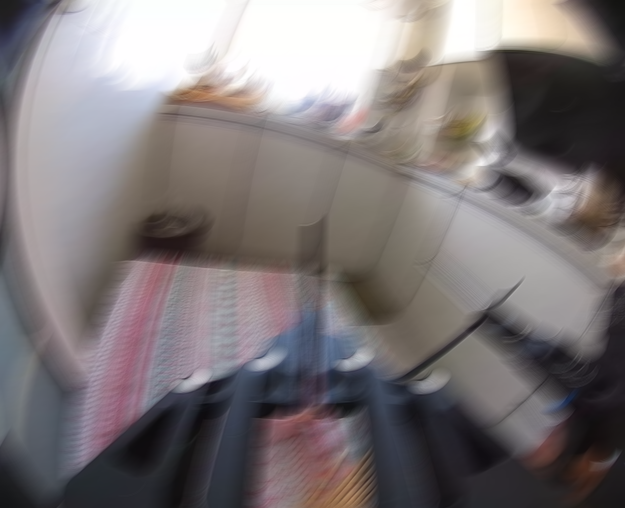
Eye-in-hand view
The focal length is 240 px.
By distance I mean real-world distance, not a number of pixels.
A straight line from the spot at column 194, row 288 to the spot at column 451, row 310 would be 89 centimetres long.
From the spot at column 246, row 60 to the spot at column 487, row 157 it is 170 centimetres.
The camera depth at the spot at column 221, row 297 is 52 centimetres.
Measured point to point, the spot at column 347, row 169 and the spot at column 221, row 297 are 84 centimetres apart.
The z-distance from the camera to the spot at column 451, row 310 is 82 centimetres.
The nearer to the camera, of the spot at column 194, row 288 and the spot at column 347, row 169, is the spot at column 194, row 288.
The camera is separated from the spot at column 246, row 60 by 118 centimetres.
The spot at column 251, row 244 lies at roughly 115 centimetres from the camera.
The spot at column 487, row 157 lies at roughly 114 centimetres from the camera.
